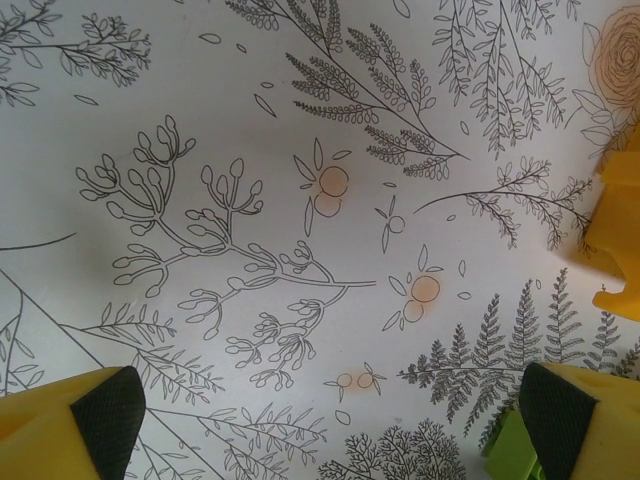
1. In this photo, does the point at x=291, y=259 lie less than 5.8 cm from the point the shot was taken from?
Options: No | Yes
No
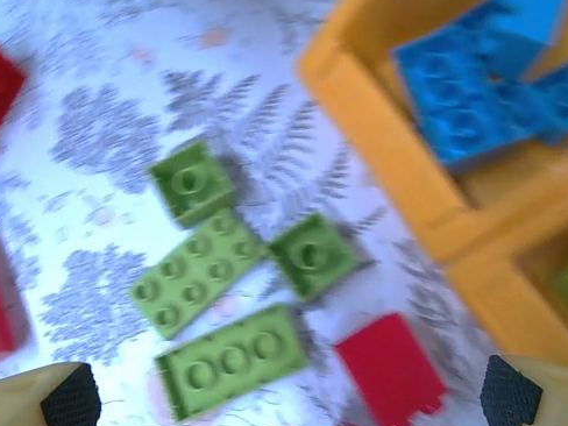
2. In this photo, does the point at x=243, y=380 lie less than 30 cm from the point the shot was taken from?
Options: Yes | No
Yes
